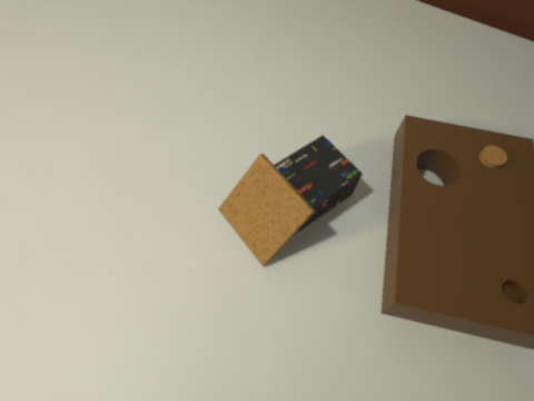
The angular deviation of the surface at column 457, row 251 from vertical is 90°.
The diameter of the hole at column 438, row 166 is 46mm.
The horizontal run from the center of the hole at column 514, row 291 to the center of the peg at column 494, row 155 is 144mm.
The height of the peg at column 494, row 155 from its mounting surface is 7mm.
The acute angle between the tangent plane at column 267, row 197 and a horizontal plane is 47°.
